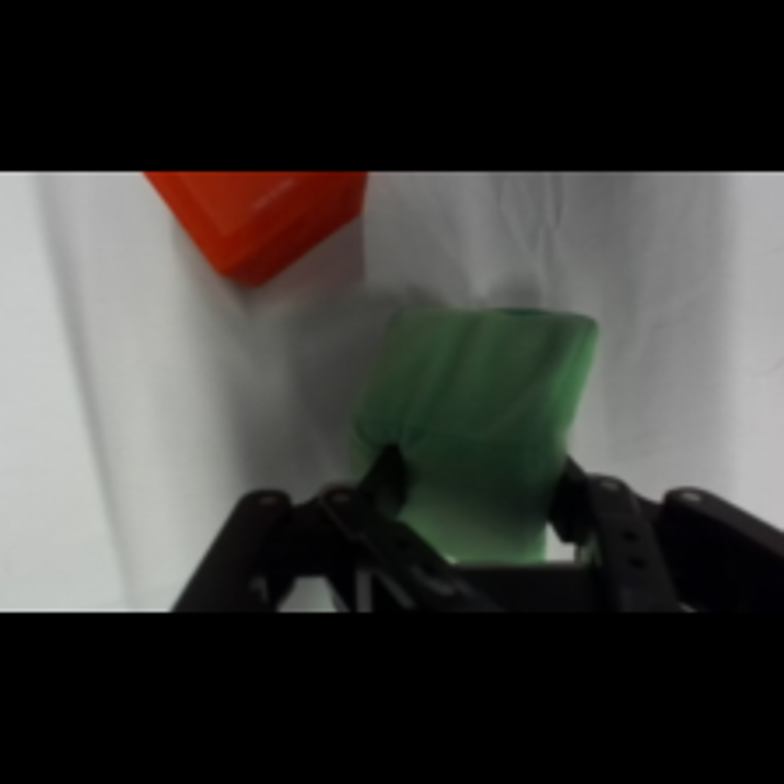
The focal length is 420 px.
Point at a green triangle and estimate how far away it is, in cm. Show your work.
Position in the image: (481, 393)
Endpoints: (358, 399), (566, 450)
Size in pixels = √((566 − 358)² + (450 − 399)²) = 214 px
True size ≈ 6.7 cm
Distance = focal length × true size ÷ size in pixels = 420 × 6.7 ÷ 214 = 13.1 cm
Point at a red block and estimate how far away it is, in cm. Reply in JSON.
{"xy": [260, 218], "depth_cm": 11.9}
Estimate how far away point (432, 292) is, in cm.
17.6
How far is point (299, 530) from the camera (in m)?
0.103
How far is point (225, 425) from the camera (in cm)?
17.7
